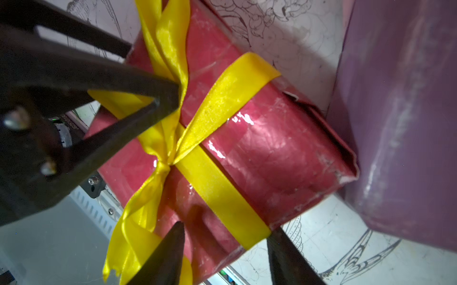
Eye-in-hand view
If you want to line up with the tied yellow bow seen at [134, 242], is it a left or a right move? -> Left.
